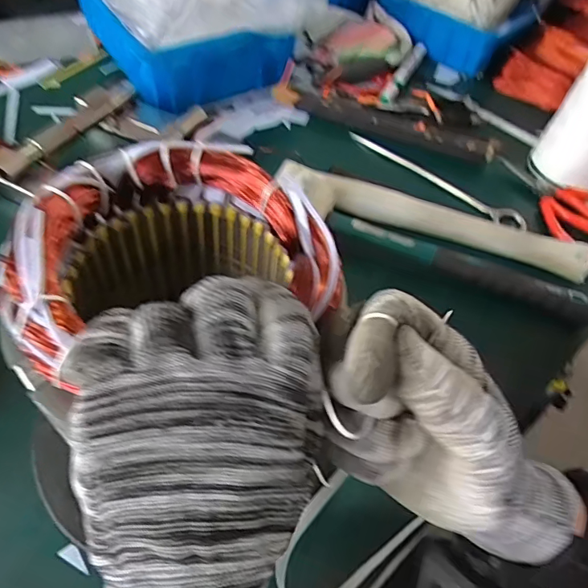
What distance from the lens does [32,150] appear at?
437 millimetres

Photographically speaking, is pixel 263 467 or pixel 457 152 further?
pixel 457 152

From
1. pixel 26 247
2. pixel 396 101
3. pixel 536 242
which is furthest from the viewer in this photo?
pixel 396 101

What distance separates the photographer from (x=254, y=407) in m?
0.157

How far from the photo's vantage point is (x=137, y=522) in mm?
151

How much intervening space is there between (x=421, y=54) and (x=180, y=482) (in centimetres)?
65.0

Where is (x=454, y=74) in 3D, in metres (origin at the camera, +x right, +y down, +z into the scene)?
(0.216, -0.296, 0.636)

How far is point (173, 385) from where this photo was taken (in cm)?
14.9

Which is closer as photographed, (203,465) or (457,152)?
(203,465)

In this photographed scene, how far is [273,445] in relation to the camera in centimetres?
16.0

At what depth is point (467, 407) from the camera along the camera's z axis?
6.86 inches

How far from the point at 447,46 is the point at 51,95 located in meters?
0.508

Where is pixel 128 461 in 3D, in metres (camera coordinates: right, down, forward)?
(-0.053, 0.054, 0.151)

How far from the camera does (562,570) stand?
222 mm

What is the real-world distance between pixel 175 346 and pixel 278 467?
56 mm

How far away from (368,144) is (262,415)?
1.469ft

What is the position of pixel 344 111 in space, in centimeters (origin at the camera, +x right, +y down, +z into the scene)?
(5.9, -21.4, 55.4)

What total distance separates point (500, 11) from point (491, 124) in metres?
0.159

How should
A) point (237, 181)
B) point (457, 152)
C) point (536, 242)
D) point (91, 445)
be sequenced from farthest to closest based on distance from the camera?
1. point (457, 152)
2. point (536, 242)
3. point (237, 181)
4. point (91, 445)

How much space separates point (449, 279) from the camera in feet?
1.373

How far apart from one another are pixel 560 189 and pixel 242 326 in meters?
0.463

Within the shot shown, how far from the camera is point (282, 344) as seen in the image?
163 millimetres
